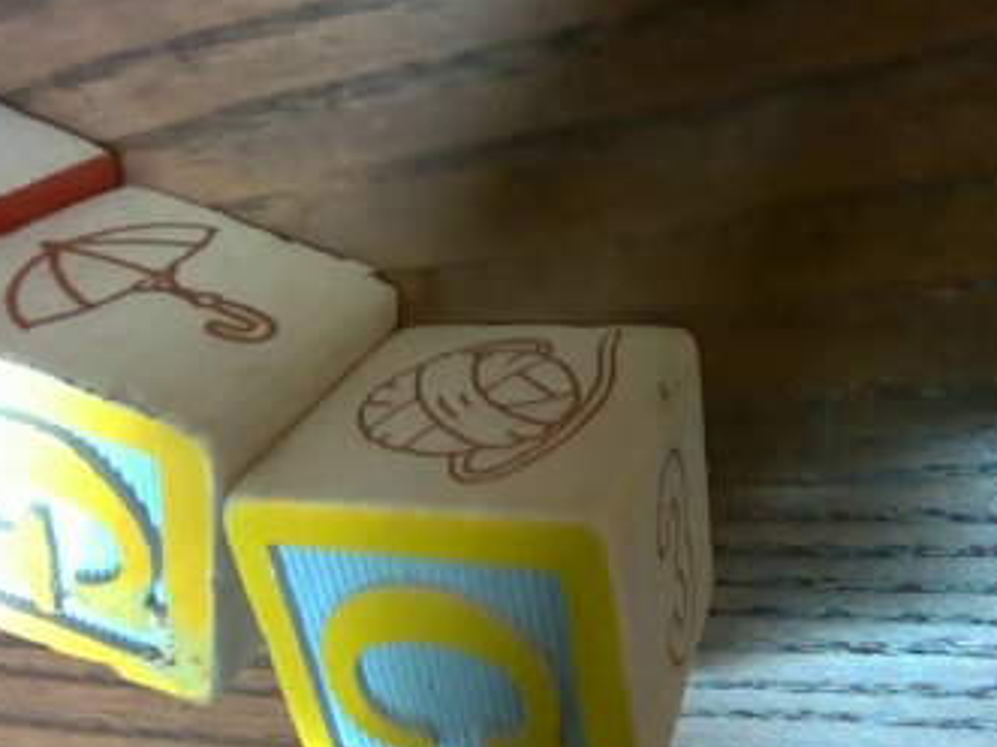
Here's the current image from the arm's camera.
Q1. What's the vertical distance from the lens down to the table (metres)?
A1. 0.078

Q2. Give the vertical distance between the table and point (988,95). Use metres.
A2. 0.000

